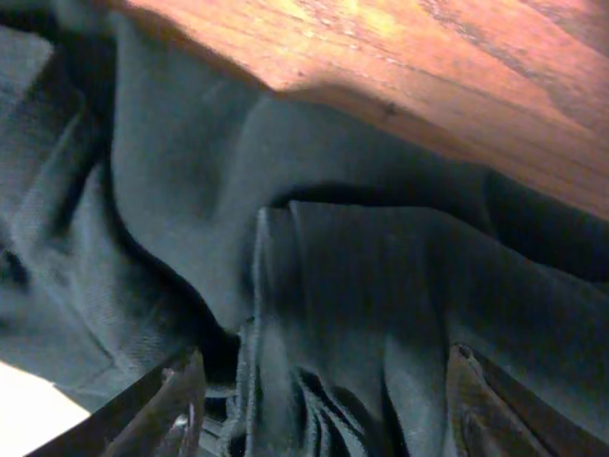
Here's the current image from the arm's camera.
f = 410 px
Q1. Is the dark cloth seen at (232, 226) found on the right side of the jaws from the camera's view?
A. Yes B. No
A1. B

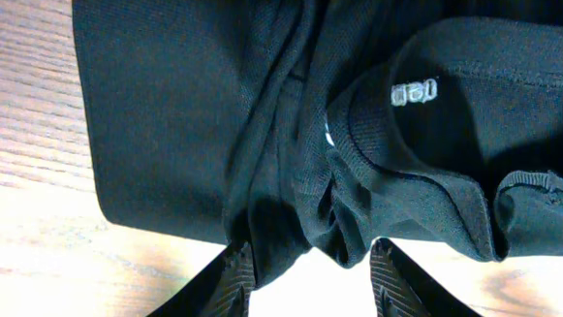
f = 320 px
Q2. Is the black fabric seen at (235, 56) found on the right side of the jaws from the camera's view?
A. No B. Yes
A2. A

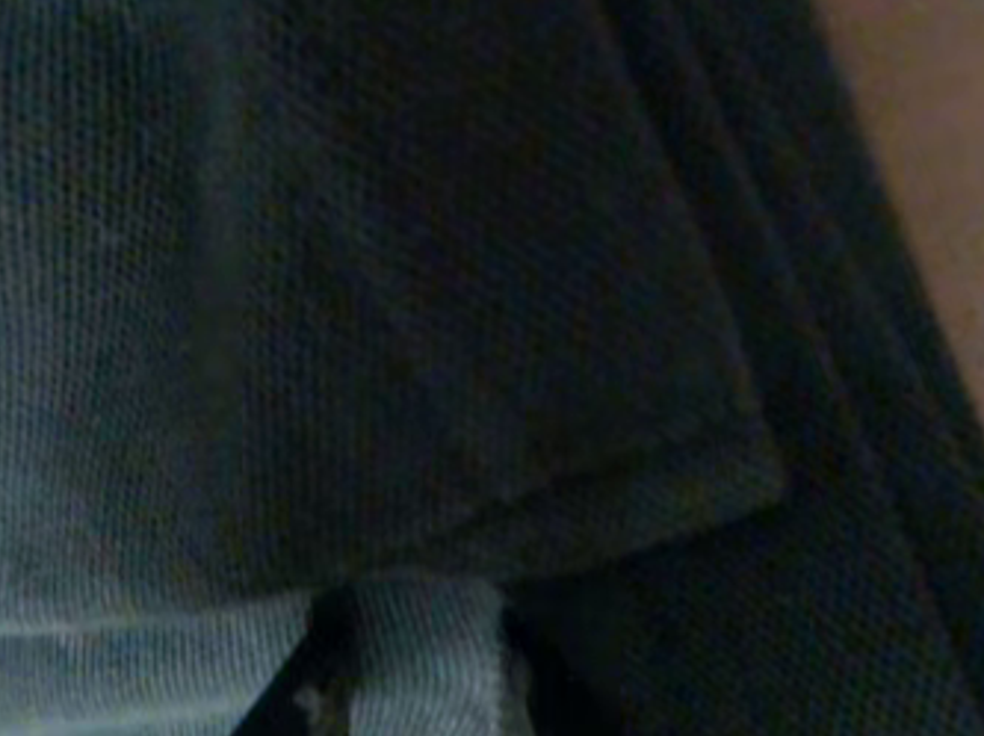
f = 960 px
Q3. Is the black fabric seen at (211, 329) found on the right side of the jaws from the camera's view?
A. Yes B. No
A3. B

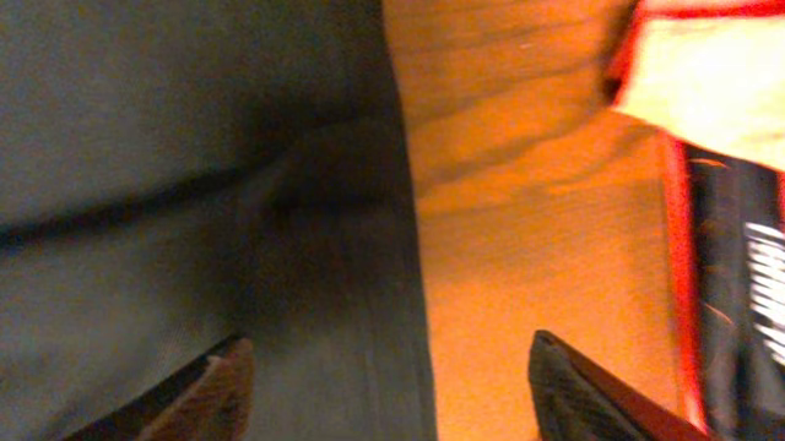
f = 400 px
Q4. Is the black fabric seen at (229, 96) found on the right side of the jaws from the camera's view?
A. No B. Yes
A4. A

